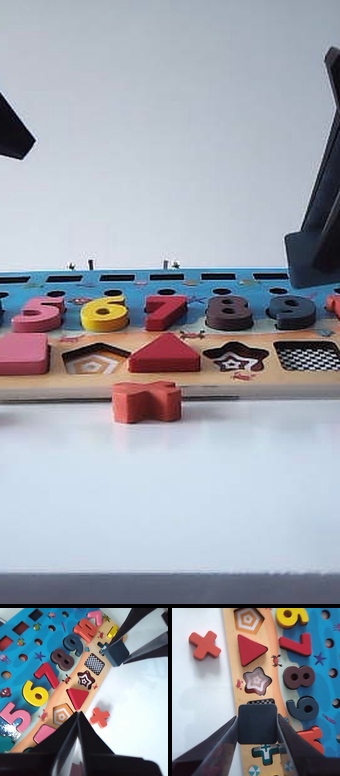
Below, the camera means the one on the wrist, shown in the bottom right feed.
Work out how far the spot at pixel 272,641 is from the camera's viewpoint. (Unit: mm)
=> Estimated at 195 mm.
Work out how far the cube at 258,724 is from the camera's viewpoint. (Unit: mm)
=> Estimated at 111 mm.
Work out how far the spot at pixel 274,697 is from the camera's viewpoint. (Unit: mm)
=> Estimated at 193 mm.
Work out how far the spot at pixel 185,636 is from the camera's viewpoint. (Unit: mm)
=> Estimated at 191 mm.
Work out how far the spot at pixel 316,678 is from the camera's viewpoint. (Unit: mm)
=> Estimated at 202 mm.
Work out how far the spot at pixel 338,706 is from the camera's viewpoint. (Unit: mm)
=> Estimated at 207 mm.
